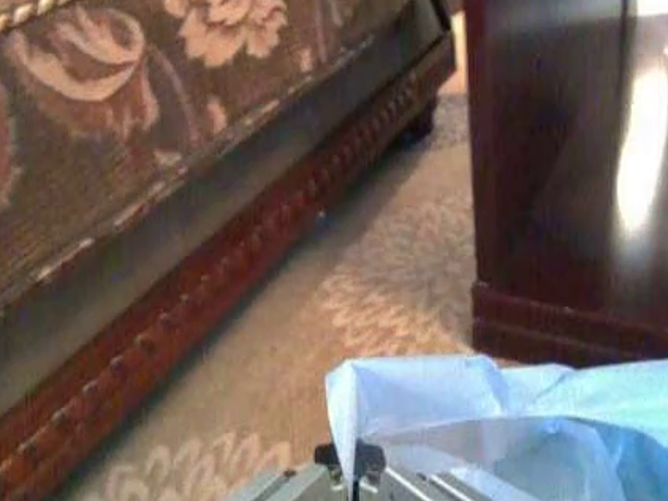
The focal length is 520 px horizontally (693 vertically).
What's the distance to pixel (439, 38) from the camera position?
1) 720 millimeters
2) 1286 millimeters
2) 1286 millimeters
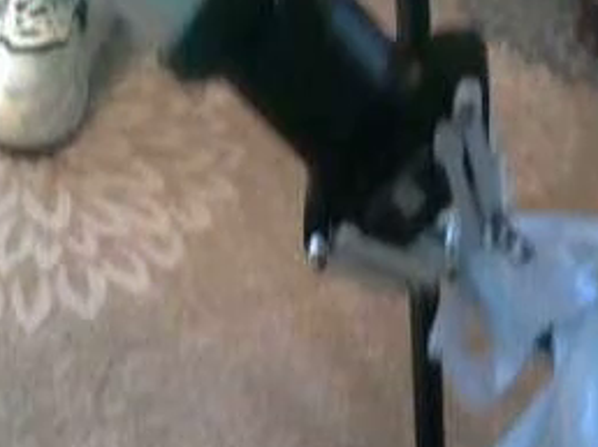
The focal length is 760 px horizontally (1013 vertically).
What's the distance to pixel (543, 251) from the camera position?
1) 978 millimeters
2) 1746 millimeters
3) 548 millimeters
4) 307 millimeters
4) 307 millimeters
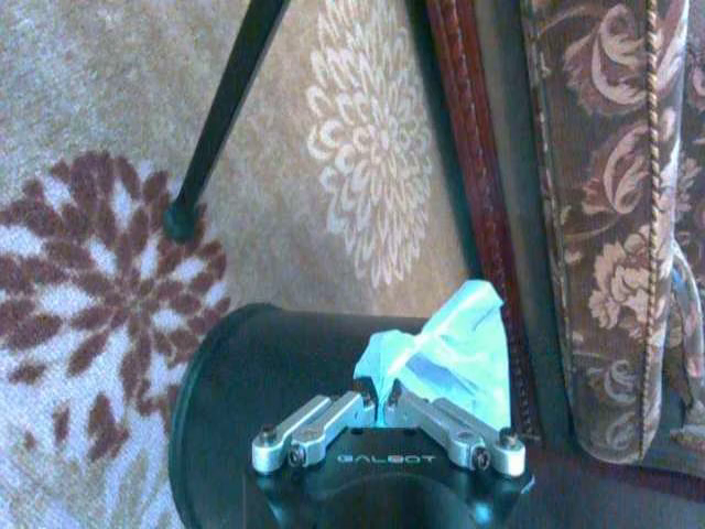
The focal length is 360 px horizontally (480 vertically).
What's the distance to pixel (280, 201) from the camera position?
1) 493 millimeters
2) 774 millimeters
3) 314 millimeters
1) 493 millimeters
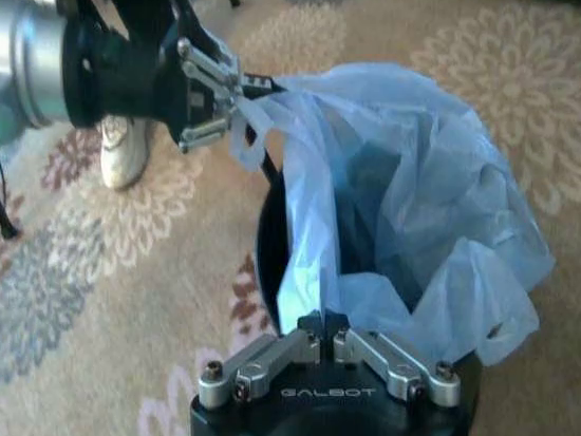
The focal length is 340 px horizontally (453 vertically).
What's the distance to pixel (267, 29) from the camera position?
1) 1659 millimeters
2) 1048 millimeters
2) 1048 millimeters
